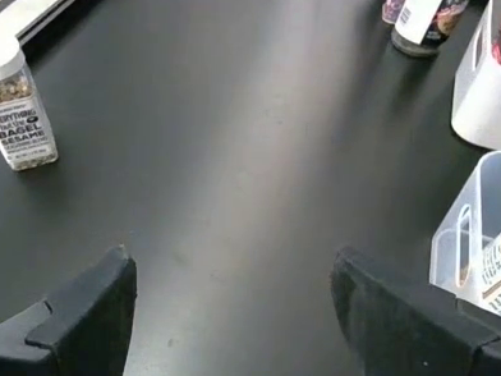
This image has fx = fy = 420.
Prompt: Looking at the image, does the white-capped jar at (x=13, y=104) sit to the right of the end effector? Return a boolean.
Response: False

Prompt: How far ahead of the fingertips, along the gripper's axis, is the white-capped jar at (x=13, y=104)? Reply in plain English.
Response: The axial distance from the jaws to the white-capped jar at (x=13, y=104) is 21.7 centimetres.

